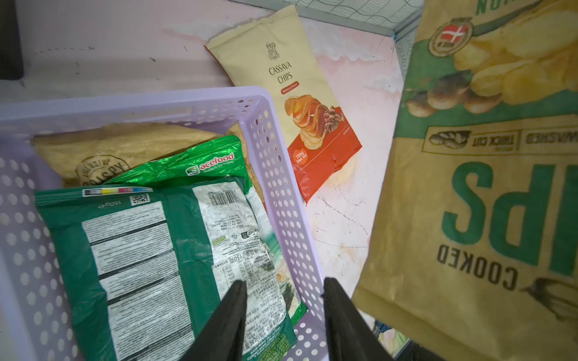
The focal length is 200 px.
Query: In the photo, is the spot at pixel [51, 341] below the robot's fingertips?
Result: Yes.
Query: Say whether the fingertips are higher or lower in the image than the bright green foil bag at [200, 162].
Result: Lower.
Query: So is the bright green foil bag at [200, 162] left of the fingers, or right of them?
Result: Left.
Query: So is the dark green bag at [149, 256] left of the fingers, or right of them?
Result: Left.
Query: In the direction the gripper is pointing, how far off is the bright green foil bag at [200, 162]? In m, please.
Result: 0.163 m.
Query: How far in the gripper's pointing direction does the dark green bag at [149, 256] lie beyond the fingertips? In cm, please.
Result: 8.2 cm.
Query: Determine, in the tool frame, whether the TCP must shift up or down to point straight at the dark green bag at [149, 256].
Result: Down.
